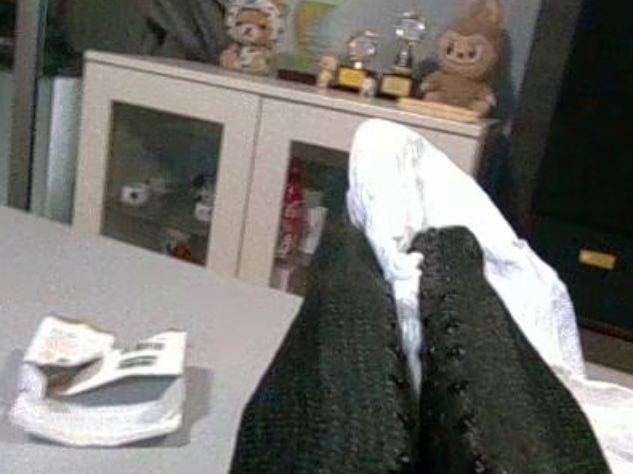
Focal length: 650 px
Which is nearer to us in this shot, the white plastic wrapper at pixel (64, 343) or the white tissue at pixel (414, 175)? the white tissue
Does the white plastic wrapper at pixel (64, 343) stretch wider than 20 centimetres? no
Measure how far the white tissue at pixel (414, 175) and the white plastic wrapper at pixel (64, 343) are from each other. approximately 36.6 centimetres
